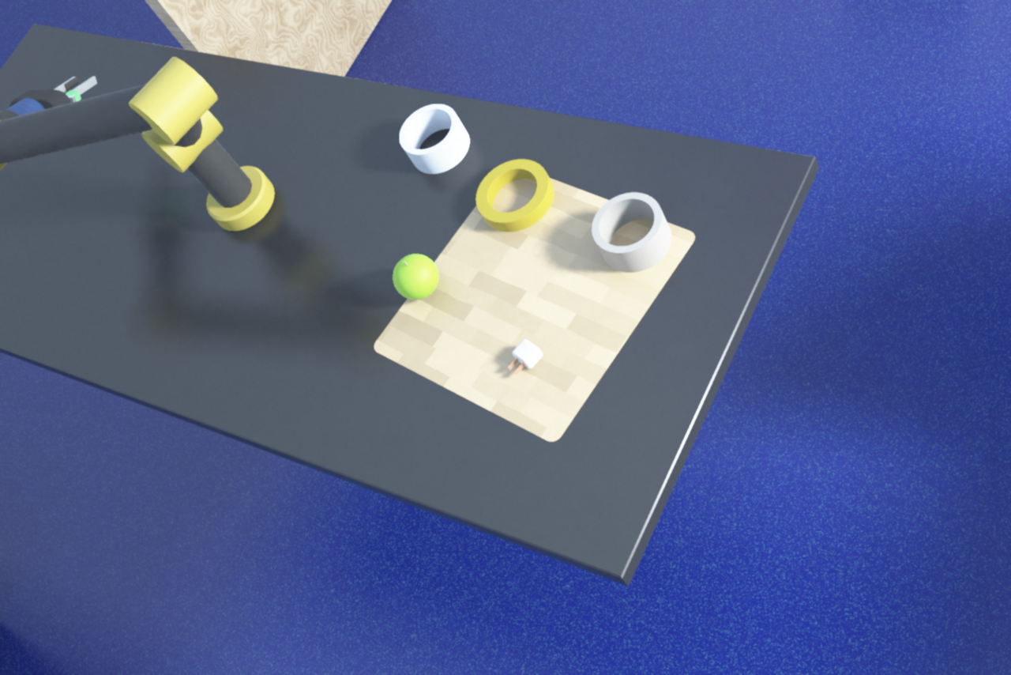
From the spot at pixel (659, 216), how far is the plug @ (525, 356)? (in meters) Leave out the unit.
0.25
The plug @ (525, 356) is how far from the camera? (in meters) Leave out the unit.
1.77
Could you estimate how far the spot at pixel (429, 128) is from the camera? (in meters) Leave out the unit.
2.06
How far does the camera sit from the spot at pixel (627, 191)? (in meters) Leave out the unit.
1.87
i need the depth for the spot at pixel (659, 216)
(in meters) Leave out the unit.
1.77
